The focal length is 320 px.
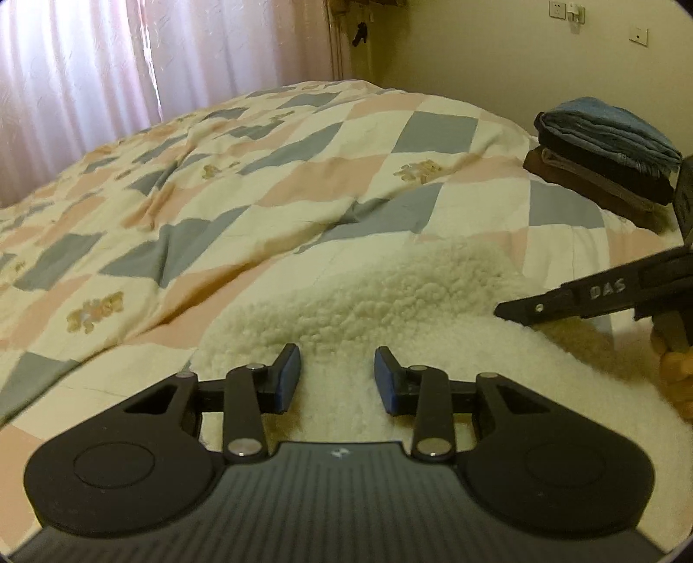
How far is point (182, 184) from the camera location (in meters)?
0.50

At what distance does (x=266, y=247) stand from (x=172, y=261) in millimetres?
124

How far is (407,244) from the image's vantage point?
31.3cm

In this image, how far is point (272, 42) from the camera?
4.764 feet

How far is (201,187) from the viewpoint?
0.49 metres

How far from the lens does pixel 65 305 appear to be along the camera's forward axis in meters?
0.28

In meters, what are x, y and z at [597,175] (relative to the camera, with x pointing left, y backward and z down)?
(-0.405, -0.376, -0.161)

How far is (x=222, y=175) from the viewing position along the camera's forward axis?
516 mm

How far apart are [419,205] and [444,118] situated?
0.973 ft

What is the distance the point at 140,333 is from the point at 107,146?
0.97 meters

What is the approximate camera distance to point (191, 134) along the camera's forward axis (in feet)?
2.33

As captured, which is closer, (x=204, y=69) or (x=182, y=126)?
(x=182, y=126)

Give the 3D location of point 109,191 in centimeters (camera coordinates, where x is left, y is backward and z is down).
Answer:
(47.0, -51.4, -17.3)

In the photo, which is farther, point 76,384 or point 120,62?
point 120,62

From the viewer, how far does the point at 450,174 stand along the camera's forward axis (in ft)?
1.50

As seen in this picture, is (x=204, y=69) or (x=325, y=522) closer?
(x=325, y=522)

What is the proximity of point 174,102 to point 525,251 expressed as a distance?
175.0 cm
